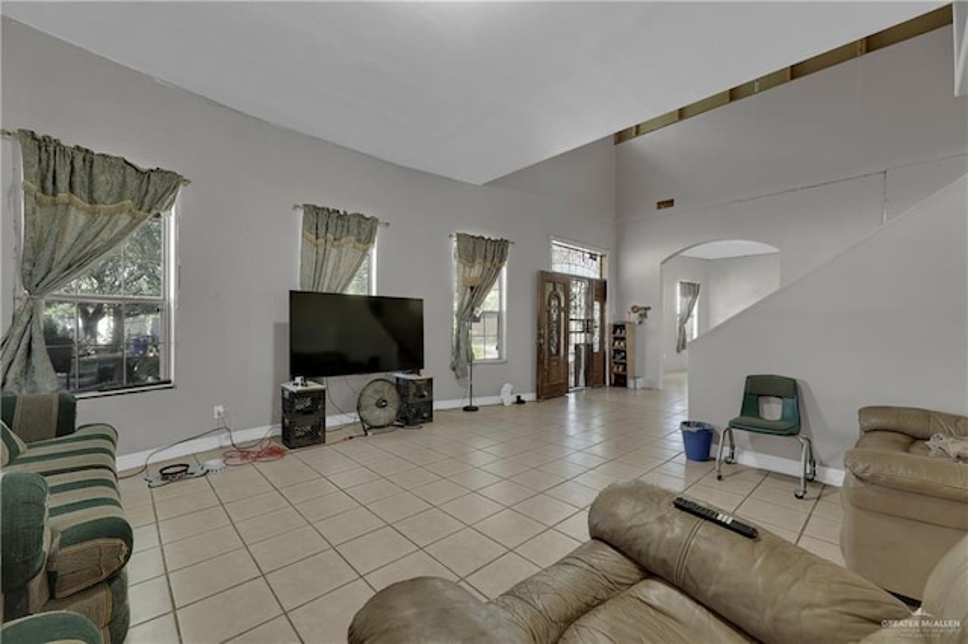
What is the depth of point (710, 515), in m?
1.284
